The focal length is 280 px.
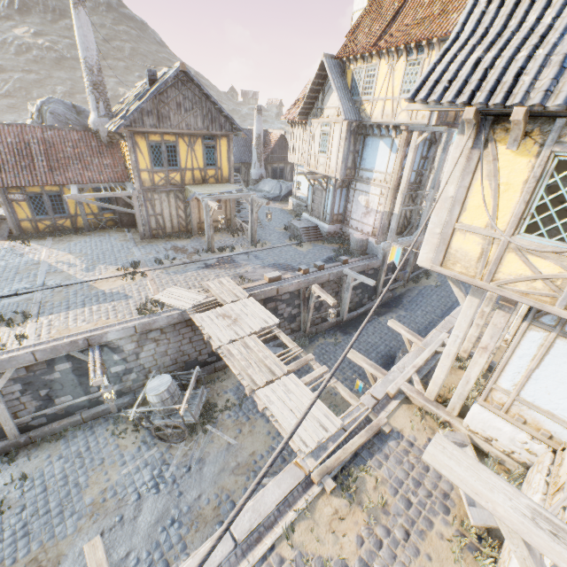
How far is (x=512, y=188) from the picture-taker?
4746 millimetres

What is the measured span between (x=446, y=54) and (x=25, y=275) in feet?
55.6

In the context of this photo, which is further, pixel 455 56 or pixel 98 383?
pixel 98 383

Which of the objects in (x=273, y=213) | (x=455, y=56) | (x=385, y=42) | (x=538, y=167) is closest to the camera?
(x=538, y=167)

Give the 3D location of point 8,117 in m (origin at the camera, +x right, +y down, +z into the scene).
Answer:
(-47.45, -28.66, 48.91)

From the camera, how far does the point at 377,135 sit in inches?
598

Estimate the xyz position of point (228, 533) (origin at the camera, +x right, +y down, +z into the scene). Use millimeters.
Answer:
(-987, 4462, 5055)

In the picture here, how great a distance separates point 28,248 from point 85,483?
42.6 ft

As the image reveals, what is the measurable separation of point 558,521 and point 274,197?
92.0 ft

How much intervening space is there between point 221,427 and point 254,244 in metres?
10.1

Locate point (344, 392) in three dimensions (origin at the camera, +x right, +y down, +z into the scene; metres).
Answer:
(1.69, 3.04, 7.88)

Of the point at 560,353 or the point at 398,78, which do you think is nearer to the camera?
the point at 560,353

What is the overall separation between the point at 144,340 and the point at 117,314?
1.43 meters

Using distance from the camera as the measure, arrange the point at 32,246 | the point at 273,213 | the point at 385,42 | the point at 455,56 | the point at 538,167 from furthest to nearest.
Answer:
the point at 273,213
the point at 32,246
the point at 385,42
the point at 455,56
the point at 538,167

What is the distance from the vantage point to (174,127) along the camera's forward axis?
15.3 m

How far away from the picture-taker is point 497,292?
5301 mm

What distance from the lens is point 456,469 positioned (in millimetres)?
2721

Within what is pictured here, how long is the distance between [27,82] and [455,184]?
8702 centimetres

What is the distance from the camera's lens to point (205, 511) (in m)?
8.17

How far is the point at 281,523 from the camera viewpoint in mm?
5316

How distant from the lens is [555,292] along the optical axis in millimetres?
4734

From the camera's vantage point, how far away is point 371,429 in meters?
6.91

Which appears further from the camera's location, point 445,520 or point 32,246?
point 32,246
